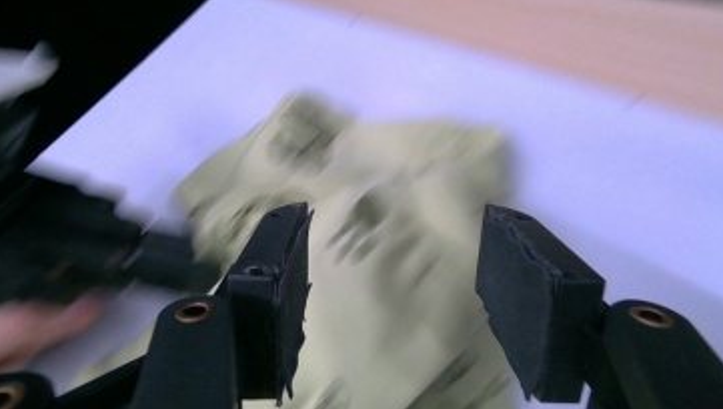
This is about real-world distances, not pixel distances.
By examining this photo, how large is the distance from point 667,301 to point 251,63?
0.311m

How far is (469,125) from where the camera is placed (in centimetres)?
22.2

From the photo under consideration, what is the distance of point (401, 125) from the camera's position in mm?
236

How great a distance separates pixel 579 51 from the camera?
258 mm

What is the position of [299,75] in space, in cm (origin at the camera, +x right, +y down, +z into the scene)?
(-4.5, -9.3, 31.3)

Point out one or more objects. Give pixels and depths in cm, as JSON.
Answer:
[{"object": "blurred romper", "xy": [379, 165], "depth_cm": 22.3}]

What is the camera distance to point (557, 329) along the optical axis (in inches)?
2.80

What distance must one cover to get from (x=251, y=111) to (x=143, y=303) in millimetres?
147

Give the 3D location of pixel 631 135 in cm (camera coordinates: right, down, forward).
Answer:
(12.0, -3.1, 19.4)

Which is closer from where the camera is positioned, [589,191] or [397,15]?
[589,191]

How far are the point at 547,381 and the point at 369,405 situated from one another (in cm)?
9.6

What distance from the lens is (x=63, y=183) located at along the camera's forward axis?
0.214m

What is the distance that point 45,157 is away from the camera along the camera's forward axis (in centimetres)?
40.0

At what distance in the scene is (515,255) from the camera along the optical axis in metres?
0.084

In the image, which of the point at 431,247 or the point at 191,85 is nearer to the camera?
the point at 431,247

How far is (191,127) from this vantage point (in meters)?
0.330

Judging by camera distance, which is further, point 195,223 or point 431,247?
point 195,223

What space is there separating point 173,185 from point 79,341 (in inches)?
4.39
